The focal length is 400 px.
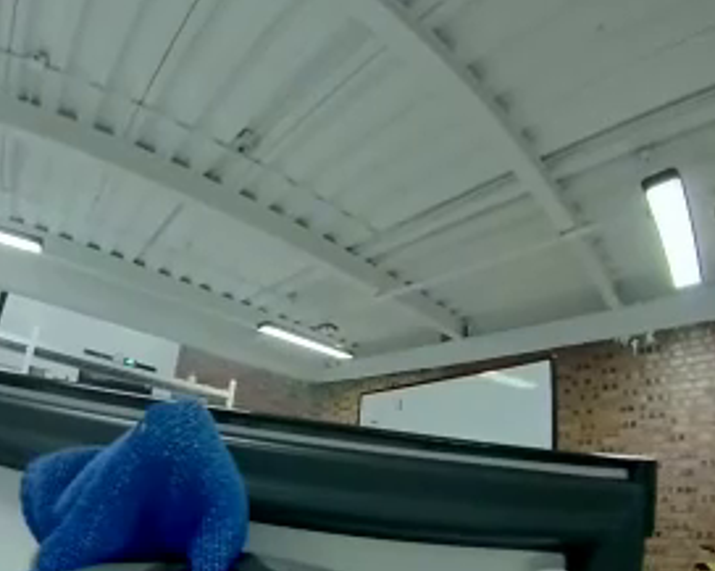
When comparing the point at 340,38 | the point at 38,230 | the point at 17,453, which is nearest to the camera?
the point at 17,453

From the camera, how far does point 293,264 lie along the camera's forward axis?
343.0 cm

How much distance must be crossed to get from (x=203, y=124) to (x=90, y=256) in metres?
2.005

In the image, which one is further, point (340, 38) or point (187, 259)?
point (187, 259)

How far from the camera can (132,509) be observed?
77mm

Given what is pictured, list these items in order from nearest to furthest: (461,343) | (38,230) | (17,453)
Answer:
(17,453), (38,230), (461,343)

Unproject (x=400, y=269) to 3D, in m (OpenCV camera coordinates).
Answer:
(0.360, -0.132, 3.469)

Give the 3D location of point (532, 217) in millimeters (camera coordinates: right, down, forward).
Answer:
(1145, -455, 2715)

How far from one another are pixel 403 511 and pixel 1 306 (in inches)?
179.87

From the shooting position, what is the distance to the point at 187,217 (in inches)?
110.66

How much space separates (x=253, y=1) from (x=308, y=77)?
449 millimetres

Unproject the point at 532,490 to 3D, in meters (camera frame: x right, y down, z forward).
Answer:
(0.056, 0.058, 0.114)

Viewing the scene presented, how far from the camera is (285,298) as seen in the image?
3.999 metres

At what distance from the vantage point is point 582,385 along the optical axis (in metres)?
3.319

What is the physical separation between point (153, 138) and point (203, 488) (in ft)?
8.253

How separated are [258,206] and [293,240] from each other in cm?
35.7

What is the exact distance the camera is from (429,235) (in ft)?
9.870

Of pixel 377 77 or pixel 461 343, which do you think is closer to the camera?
pixel 377 77

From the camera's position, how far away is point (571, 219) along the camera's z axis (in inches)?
99.14

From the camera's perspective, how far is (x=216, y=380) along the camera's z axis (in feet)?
13.251

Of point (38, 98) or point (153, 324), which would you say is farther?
point (153, 324)

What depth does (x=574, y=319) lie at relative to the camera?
3618mm

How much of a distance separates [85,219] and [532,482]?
353.2 centimetres
